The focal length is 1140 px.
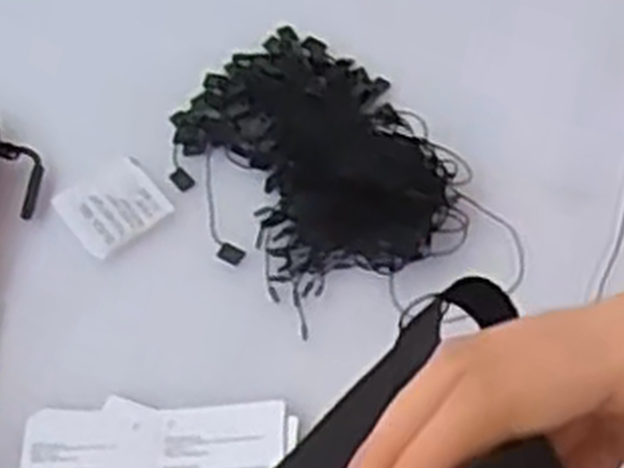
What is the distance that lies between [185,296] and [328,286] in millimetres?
58

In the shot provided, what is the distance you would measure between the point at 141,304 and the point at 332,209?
8.5cm

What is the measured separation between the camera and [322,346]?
0.438m

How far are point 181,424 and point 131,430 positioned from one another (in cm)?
1.9

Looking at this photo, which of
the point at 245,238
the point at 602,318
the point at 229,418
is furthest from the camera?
the point at 245,238

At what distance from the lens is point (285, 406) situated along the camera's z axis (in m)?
0.424

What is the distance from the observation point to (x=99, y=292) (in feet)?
1.523

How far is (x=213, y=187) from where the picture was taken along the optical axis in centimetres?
48.4

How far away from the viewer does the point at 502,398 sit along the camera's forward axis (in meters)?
0.236

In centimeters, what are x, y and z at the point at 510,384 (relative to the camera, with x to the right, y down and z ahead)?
(4.2, 3.2, 23.7)

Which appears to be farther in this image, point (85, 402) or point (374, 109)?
point (374, 109)

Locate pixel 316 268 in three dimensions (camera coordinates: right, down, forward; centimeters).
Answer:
(0.2, 1.4, 45.6)

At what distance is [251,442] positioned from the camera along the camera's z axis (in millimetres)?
419

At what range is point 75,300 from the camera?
1.521ft

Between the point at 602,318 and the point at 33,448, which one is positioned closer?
the point at 602,318

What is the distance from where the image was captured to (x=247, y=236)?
46.8cm

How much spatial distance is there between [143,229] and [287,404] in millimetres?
103

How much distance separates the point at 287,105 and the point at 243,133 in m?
0.022

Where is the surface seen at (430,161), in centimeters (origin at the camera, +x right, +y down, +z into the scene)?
(4.8, -2.9, 45.7)

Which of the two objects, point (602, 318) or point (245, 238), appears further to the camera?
point (245, 238)

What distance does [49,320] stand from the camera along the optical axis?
1.509 ft

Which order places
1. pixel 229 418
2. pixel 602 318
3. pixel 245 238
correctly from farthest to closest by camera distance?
1. pixel 245 238
2. pixel 229 418
3. pixel 602 318

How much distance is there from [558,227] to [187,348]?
155mm
